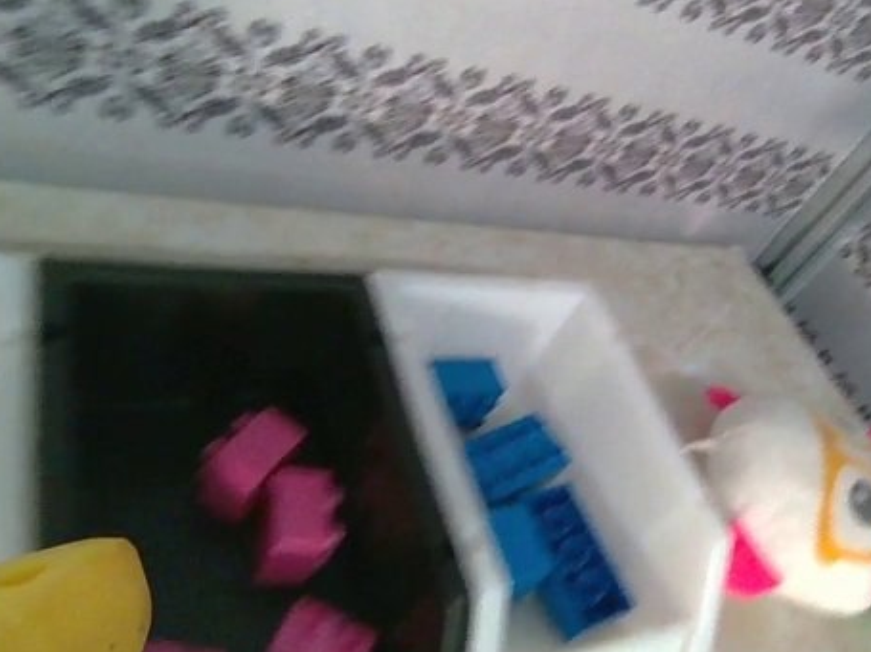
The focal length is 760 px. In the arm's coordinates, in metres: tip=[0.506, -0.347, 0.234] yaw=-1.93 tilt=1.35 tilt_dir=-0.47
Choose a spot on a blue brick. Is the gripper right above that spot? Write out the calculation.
Blue brick: pixel (584, 595)
Spot straight below the gripper: below the picture
Gap right in the picture ≈ 0.127 m
Gap up in the picture ≈ 0.120 m
Picture right, in the arm's axes = (cos(yaw), sin(yaw)) = (cos(-1.93), sin(-1.93)) = (-0.352, -0.936)
Picture up, in the arm's axes = (-sin(yaw), cos(yaw)) = (0.936, -0.352)
Move = gap right × picture right + gap up × picture up = 0.127 × (-0.352, -0.936) + 0.120 × (0.936, -0.352) = (0.068, -0.161) m
Goal = tip + move = (0.506, -0.347) + (0.068, -0.161) = (0.574, -0.508) m
Distance to move = √(0.068² + (-0.161)²) = 0.175 m
Lined up (within 0.02 m)? 0.175 ≥ 0.02, so no
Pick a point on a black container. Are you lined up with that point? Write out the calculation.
Black container: pixel (157, 356)
Spot straight below the gripper: below the picture
Gap right in the picture ≈ -0.071 m
Gap up in the picture ≈ 0.160 m
Picture right, in the arm's axes = (cos(yaw), sin(yaw)) = (cos(-1.93), sin(-1.93)) = (-0.352, -0.936)
Picture up, in the arm's axes = (-sin(yaw), cos(yaw)) = (0.936, -0.352)
Move = gap right × picture right + gap up × picture up = -0.071 × (-0.352, -0.936) + 0.160 × (0.936, -0.352) = (0.175, 0.010) m
Goal = tip + move = (0.506, -0.347) + (0.175, 0.010) = (0.681, -0.337) m
Distance to move = √(0.175² + 0.010²) = 0.175 m
Lined up (within 0.02 m)? 0.175 ≥ 0.02, so no
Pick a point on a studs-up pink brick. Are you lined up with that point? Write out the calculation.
Studs-up pink brick: pixel (240, 461)
Spot straight below the gripper: below the picture
Gap right in the picture ≈ -0.028 m
Gap up in the picture ≈ 0.129 m
Picture right, in the arm's axes = (cos(yaw), sin(yaw)) = (cos(-1.93), sin(-1.93)) = (-0.352, -0.936)
Picture up, in the arm's axes = (-sin(yaw), cos(yaw)) = (0.936, -0.352)
Move = gap right × picture right + gap up × picture up = -0.028 × (-0.352, -0.936) + 0.129 × (0.936, -0.352) = (0.131, -0.019) m
Goal = tip + move = (0.506, -0.347) + (0.131, -0.019) = (0.637, -0.366) m
Distance to move = √(0.131² + (-0.019)²) = 0.132 m
Lined up (within 0.02 m)? 0.132 ≥ 0.02, so no
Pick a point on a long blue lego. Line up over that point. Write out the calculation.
Long blue lego: pixel (515, 457)
Spot straight below the gripper: below the picture
Gap right in the picture ≈ 0.091 m
Gap up in the picture ≈ 0.179 m
Picture right, in the arm's axes = (cos(yaw), sin(yaw)) = (cos(-1.93), sin(-1.93)) = (-0.352, -0.936)
Picture up, in the arm's axes = (-sin(yaw), cos(yaw)) = (0.936, -0.352)
Move = gap right × picture right + gap up × picture up = 0.091 × (-0.352, -0.936) + 0.179 × (0.936, -0.352) = (0.136, -0.148) m
Goal = tip + move = (0.506, -0.347) + (0.136, -0.148) = (0.642, -0.495) m
Distance to move = √(0.136² + (-0.148)²) = 0.201 m
Lined up already (within 0.02 m)? 0.201 ≥ 0.02, so no
